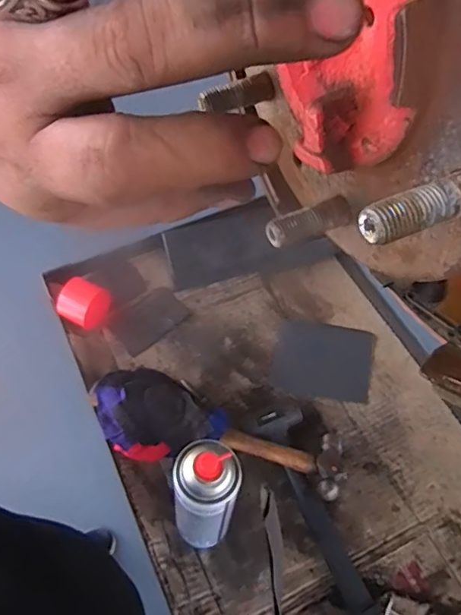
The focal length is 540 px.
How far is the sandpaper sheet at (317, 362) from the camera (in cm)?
79.9
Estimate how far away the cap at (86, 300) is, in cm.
79.7
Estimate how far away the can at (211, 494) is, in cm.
57.7
